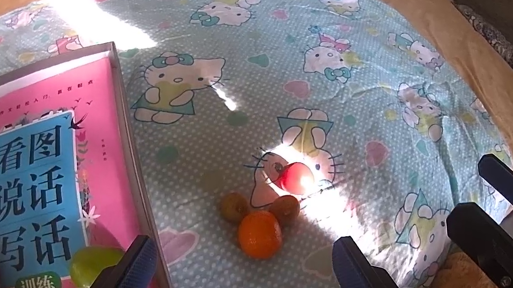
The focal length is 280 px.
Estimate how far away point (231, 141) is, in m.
0.270
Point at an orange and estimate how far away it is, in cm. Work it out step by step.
Pixel: (258, 230)
Endpoints: (257, 211), (261, 258)
Size in the image = √((261 - 257)² + (258 - 211)²) = 47 px
Physical size ≈ 3.8 cm
Distance = focal length × physical size / size in the image = 280 × 3.8 / 47 = 22.6 cm
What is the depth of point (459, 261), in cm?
21.1
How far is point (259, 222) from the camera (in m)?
0.211
